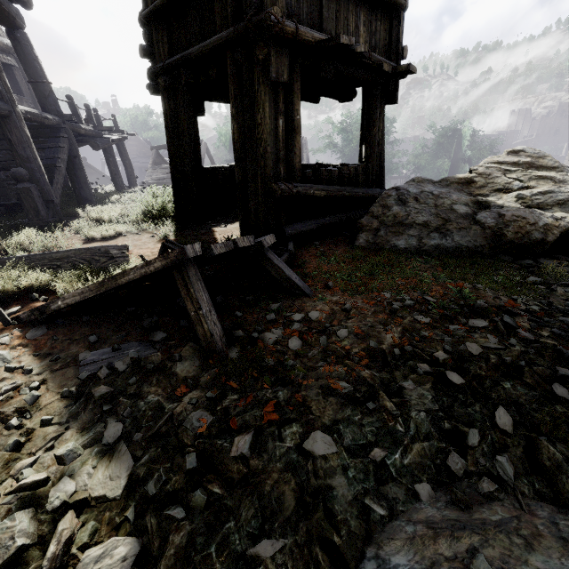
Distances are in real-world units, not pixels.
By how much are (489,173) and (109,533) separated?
6.56 meters

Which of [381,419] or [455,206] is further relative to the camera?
[455,206]

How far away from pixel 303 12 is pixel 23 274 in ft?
16.5

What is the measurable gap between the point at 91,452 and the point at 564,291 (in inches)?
177

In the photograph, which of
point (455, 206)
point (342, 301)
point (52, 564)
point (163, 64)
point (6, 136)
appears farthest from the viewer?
point (6, 136)

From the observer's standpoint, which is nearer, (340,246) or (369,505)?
(369,505)

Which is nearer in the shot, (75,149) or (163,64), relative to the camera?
(163,64)

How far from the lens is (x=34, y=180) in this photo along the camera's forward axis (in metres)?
6.13

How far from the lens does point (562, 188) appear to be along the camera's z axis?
4859mm

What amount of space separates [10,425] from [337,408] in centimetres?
209

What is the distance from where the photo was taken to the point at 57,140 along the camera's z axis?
7.48 m

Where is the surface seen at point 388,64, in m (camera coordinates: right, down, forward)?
(1.97, -4.18, 5.41)

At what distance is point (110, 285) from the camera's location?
2.27 meters

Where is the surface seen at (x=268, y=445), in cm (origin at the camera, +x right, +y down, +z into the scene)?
(-9, 94, 165)

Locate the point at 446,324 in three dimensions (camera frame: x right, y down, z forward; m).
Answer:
(1.44, 0.36, 2.53)

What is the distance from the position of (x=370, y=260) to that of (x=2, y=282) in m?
4.29

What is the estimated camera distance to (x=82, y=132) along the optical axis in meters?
8.92

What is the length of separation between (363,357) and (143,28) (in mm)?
7434

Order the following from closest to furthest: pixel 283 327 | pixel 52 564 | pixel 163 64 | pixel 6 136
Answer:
pixel 52 564 < pixel 283 327 < pixel 163 64 < pixel 6 136

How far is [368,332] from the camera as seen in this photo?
8.10 feet

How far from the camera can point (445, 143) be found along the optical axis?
32062mm

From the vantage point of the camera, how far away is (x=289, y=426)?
5.72 ft

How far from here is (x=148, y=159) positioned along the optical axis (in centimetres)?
4153
